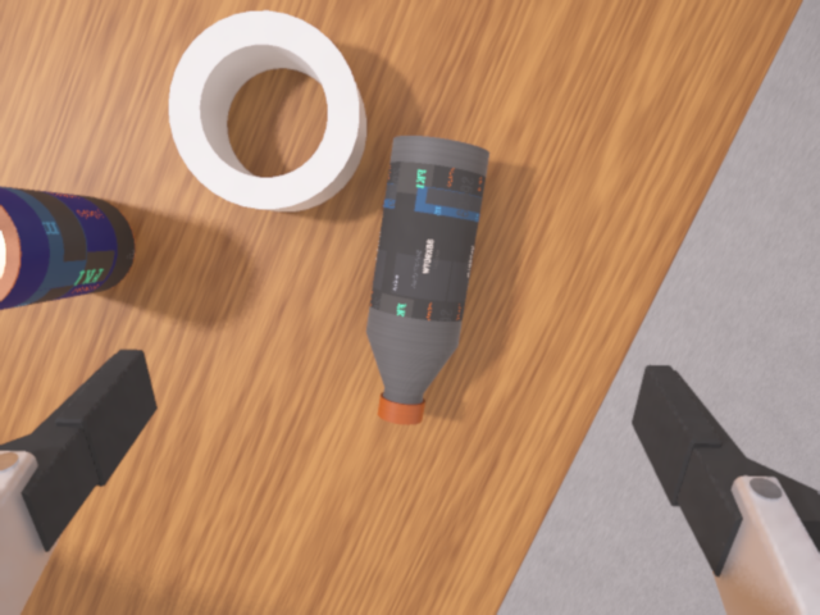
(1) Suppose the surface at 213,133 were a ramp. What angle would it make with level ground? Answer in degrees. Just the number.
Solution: 90
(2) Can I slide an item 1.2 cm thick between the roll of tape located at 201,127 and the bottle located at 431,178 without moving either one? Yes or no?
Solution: Yes.
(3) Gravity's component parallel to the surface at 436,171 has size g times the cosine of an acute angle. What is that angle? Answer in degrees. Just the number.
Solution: 88
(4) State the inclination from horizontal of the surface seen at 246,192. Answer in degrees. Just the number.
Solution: 0
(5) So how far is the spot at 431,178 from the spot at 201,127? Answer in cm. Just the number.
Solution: 13.9
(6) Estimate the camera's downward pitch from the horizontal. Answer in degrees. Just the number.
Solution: 83
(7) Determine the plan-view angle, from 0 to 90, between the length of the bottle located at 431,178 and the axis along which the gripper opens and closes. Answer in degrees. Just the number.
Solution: 83
